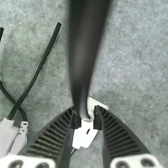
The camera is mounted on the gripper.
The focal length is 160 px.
[request] quick check: the point at [154, 130] or the point at [40, 23] closer to cam?
[reply] point at [154, 130]
[request] Along the viewing direction, how far away is the point at [6, 27] (millimetres)?
[reply] 234
[request] Estimate the distance from the camera to the white plug at pixel [84, 137]. [millimetres]
[reply] 189
[request] What's the z-distance of the point at [137, 53] from the camera (millimetres)?
[reply] 196
[request] depth from camera for the point at [112, 30]
[millimetres]
[reply] 203
[request] Is the separation between the point at [165, 94] and the camera under 100 mm? Write 1 for yes and 0 for no.
[reply] 0
[request] From this vantage point, how far off is the point at [130, 88] (millimetres)?
[reply] 193
